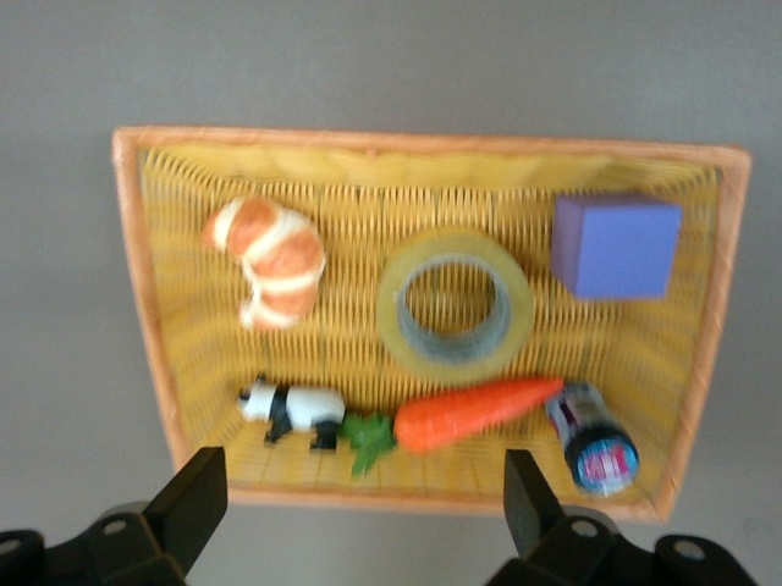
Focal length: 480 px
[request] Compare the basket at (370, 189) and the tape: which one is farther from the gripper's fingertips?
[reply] the basket
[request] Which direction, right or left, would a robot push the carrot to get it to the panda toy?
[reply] left
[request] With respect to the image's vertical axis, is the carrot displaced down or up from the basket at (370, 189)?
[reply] down
